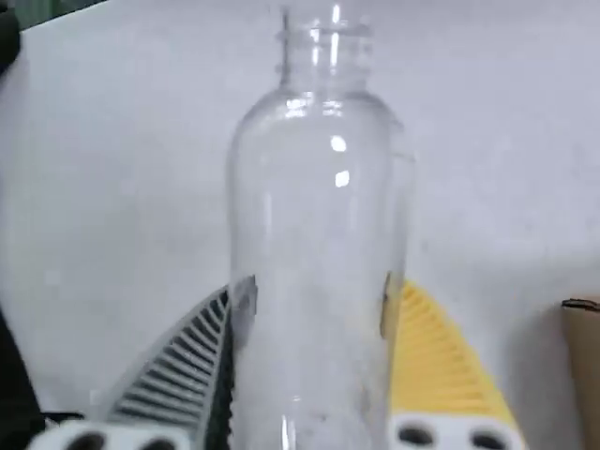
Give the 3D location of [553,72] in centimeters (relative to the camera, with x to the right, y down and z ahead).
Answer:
(14.8, -8.9, 24.8)

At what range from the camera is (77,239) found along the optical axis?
11.75 inches

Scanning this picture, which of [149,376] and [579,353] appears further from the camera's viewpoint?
[579,353]

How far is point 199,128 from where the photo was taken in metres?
0.29

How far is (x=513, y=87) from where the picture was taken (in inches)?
9.86

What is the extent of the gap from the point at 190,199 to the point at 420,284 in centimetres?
15.6

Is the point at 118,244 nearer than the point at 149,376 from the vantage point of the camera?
No

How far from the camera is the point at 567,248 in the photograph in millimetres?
234

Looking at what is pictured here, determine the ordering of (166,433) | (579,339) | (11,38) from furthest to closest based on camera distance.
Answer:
1. (11,38)
2. (579,339)
3. (166,433)

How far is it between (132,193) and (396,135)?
180mm

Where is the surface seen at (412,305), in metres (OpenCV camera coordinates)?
(0.030, 0.021, 0.115)

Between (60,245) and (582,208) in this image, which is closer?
(582,208)

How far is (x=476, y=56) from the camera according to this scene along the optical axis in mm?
257

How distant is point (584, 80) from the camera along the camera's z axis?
244 mm

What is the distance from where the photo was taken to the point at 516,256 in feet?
0.78

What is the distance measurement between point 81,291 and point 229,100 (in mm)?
166

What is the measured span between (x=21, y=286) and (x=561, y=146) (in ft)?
1.19

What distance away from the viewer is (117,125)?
30.1 cm

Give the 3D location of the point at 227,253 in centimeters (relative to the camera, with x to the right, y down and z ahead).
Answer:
(-4.7, 1.8, 27.3)

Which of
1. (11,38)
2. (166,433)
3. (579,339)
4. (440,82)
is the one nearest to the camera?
(166,433)

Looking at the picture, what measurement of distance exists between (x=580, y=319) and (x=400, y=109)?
149 mm

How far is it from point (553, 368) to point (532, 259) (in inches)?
2.36

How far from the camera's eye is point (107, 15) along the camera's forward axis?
1.027 feet
